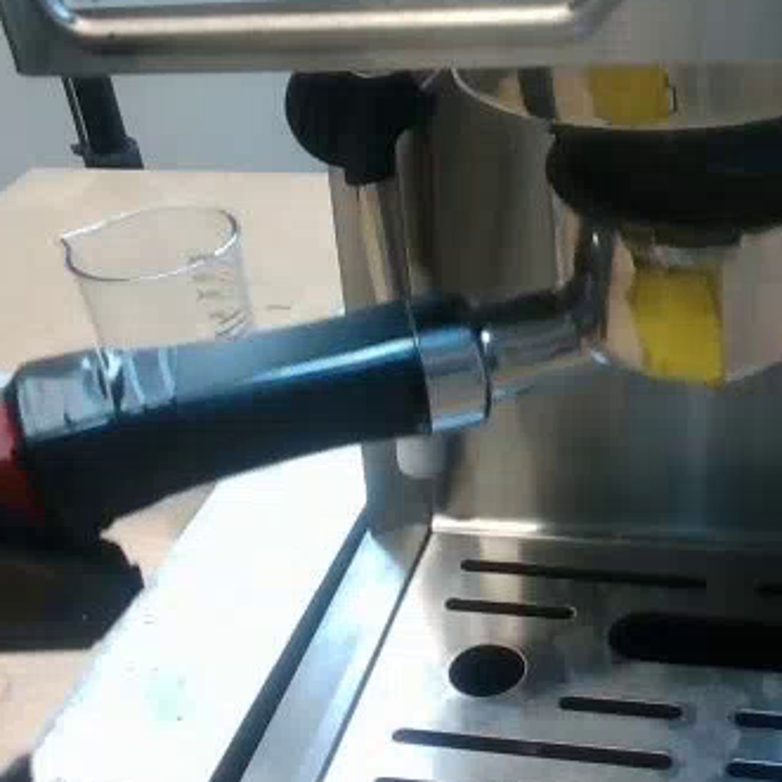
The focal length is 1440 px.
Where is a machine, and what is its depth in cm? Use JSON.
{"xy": [662, 700], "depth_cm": 33.9}
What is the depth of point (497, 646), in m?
0.360
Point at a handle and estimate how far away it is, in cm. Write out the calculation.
Position in the image: (121, 428)
Opposite edges: (21, 455), (424, 374)
Apparent size = √((424 - 21)² + (455 - 374)²) = 411 px
Physical size ≈ 7.1 cm
Distance = focal length × physical size / apparent size = 1440 × 7.1 / 411 = 24.9 cm
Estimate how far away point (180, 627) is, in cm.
38.6
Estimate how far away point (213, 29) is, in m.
0.215
